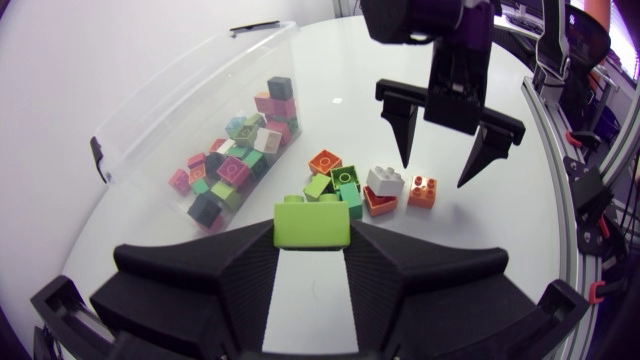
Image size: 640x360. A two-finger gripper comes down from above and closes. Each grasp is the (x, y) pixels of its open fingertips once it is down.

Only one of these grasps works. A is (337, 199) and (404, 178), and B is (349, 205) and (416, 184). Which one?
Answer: B

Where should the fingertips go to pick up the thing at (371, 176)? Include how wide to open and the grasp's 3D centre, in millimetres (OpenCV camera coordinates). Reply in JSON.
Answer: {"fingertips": [[362, 171], [401, 216]], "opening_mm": 78, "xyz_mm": [82, 34, 252]}

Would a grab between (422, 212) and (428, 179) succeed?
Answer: Yes

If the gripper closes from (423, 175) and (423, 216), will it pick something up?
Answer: Yes

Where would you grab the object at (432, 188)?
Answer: [[415, 216], [423, 174]]

